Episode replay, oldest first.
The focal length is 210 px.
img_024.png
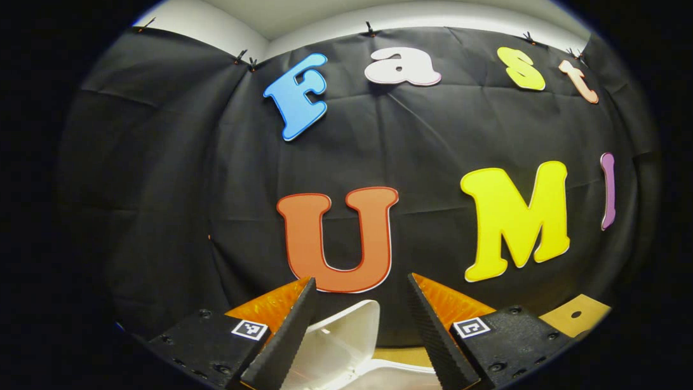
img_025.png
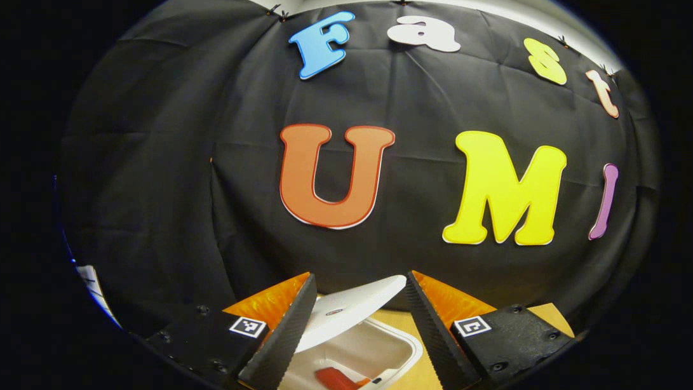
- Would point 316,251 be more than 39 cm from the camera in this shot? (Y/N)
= Y
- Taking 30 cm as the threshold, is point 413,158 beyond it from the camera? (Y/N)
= Y
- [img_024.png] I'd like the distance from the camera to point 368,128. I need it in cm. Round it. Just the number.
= 50
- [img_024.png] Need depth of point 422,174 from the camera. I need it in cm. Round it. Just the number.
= 44
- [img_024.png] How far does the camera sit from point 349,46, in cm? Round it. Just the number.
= 58
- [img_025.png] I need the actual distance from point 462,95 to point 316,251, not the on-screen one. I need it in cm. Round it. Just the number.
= 61
